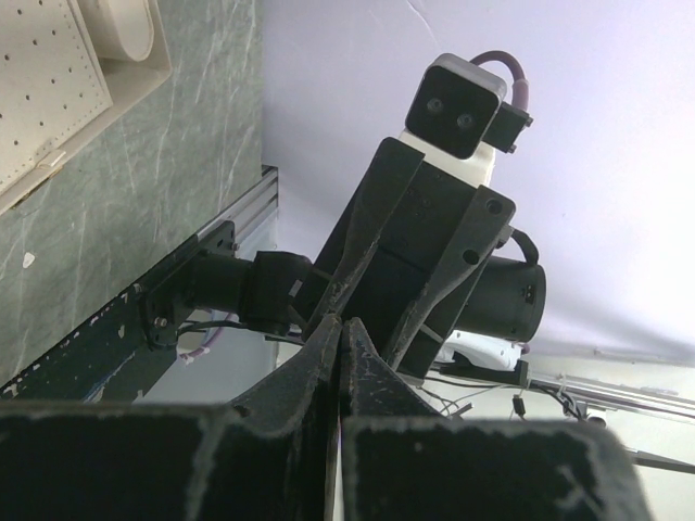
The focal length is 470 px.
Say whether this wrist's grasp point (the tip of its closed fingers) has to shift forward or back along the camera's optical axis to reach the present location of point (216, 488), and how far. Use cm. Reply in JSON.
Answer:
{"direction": "back", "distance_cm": 11.5}

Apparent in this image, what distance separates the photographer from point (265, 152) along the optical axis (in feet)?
2.494

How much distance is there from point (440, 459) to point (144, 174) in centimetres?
44.2

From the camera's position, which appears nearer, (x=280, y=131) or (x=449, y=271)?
(x=449, y=271)

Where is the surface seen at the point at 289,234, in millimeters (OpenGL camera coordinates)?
(-101, 45, -825)

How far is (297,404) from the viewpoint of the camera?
77mm

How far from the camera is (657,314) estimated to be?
804 mm

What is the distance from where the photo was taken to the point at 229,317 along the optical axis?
24.19 inches

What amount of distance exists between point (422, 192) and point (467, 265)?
45 mm

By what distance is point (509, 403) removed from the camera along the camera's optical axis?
0.851m

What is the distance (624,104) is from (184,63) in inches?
22.33

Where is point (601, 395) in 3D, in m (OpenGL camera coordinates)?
(0.448, -0.239, -0.806)

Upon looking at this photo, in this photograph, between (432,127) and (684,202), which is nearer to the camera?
(432,127)

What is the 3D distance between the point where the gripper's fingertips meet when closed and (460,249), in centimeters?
8.4

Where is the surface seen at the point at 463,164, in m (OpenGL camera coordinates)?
(0.063, 0.052, -0.254)

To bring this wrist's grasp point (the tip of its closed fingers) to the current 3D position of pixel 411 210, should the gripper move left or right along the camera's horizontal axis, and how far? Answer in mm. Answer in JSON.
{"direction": "right", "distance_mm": 32}

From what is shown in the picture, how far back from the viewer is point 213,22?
49.2 cm

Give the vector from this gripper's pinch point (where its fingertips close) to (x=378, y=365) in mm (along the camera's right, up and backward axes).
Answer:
(8, -3, 52)

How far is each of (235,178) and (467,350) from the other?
36.3 cm

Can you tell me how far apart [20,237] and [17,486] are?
1.085 ft

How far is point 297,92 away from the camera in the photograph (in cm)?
70.5

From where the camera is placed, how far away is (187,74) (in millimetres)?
464

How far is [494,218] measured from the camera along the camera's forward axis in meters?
0.222

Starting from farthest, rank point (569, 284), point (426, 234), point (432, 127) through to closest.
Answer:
1. point (569, 284)
2. point (432, 127)
3. point (426, 234)

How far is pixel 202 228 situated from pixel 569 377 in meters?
0.684

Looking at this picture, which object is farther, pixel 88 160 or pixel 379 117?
pixel 379 117

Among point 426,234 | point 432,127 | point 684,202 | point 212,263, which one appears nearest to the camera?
point 426,234
